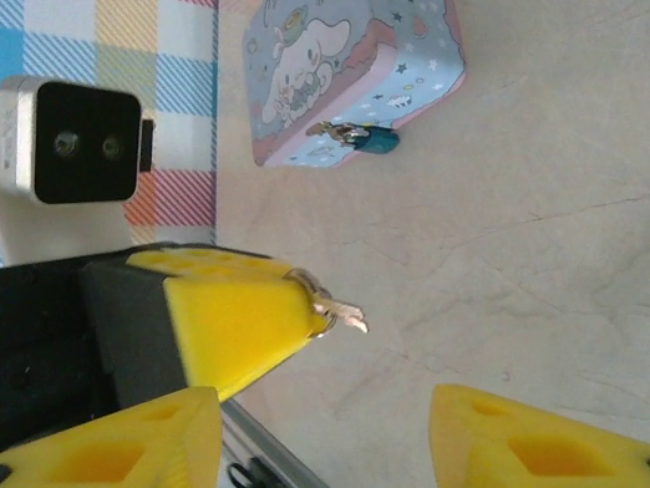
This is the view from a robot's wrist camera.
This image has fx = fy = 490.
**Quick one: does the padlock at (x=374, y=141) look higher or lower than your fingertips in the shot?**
higher

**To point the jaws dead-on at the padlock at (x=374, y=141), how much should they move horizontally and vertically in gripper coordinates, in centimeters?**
right: 4.0 centimeters, down: 3.0 centimeters

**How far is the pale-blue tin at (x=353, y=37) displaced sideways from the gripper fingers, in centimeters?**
right: 1.9 centimeters

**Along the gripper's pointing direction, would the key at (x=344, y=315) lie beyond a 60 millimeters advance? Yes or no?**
no

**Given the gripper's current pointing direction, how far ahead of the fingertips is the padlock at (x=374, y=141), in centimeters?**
28.1 centimeters

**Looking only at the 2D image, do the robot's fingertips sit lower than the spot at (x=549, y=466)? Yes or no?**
no

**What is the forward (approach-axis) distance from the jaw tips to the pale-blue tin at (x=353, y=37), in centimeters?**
23.9 centimeters

